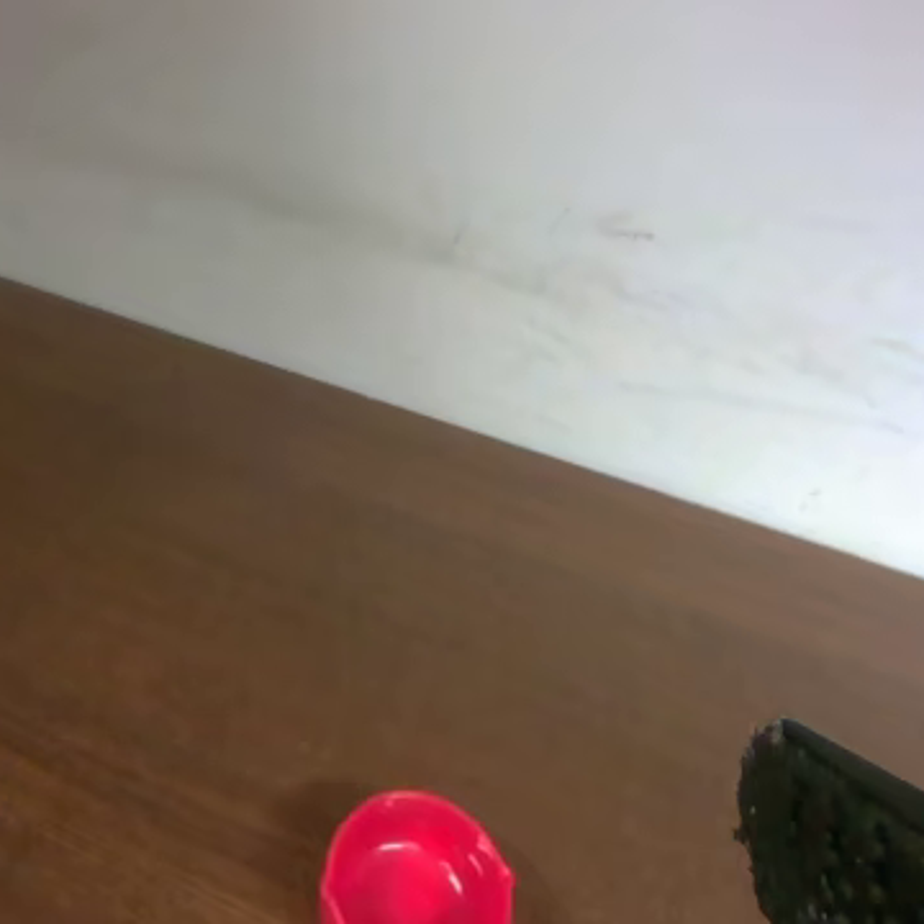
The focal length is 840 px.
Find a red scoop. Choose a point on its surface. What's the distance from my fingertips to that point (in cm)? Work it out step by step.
Where the fingertips would meet: at (360, 758), depth ≈ 9.5 cm
Red scoop: at (414, 871), depth ≈ 28.0 cm
Ahead = object depth − fingertip depth = 28.0 − 9.5 = 18.5 cm
Right of the fingertips ≈ 1.6 cm
Down from the fingertips ≈ 10.3 cm
Total distance = √(ahead² + right² + down²) = √(18.5² + 1.6² + 10.3²) = 21.2 cm
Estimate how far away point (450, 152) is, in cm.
57.6
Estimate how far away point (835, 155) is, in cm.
50.4
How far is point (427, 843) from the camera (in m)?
0.283
